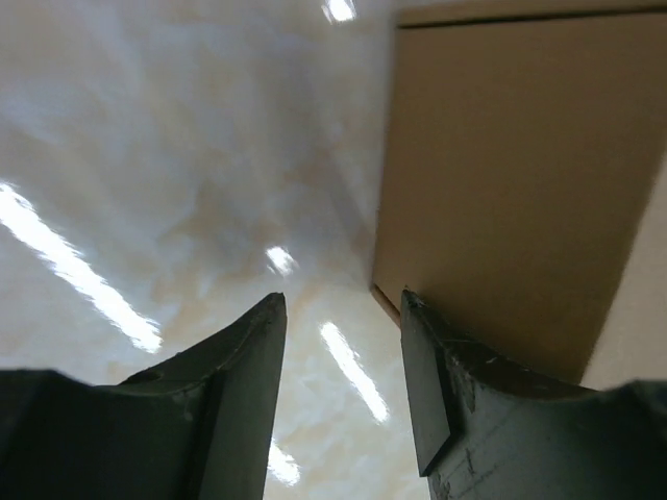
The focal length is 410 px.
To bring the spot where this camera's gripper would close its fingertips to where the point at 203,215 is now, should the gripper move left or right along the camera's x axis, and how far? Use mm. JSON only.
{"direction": "left", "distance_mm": 49}

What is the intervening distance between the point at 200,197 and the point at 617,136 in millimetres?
121

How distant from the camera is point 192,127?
132 mm

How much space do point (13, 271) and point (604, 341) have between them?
0.169m

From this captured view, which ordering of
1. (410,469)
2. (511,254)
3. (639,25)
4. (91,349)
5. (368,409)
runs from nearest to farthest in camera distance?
(639,25) < (511,254) < (91,349) < (368,409) < (410,469)

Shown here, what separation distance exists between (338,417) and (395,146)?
0.144 m

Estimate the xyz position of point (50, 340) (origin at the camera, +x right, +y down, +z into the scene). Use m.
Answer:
(-0.104, 0.032, 0.145)

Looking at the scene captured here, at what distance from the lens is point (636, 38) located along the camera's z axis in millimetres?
71

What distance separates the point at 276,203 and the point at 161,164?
0.042m

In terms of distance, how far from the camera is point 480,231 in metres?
0.112

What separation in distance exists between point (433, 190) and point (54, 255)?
0.415 ft

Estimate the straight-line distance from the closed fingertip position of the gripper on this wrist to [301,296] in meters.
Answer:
0.030

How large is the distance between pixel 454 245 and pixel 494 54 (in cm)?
5.2

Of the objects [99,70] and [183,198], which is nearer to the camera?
[99,70]

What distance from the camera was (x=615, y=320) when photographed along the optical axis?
83 millimetres

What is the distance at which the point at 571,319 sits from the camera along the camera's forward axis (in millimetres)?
89

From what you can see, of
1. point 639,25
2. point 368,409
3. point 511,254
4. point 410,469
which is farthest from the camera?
point 410,469

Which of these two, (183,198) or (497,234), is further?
(183,198)

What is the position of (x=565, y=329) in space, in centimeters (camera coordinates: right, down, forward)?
(5.1, 1.8, 9.0)

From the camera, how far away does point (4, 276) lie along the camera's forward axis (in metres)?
0.131

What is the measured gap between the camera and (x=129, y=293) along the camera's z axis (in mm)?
148

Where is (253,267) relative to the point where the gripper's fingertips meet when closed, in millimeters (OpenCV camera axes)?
(-34, -13, 11)

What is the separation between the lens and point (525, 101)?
0.304 feet

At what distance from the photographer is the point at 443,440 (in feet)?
0.268

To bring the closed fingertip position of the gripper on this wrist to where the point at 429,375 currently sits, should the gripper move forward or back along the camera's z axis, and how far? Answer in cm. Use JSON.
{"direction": "back", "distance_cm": 5.4}

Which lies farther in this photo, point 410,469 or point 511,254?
point 410,469

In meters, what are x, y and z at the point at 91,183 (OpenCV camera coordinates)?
(-0.079, -0.021, 0.128)
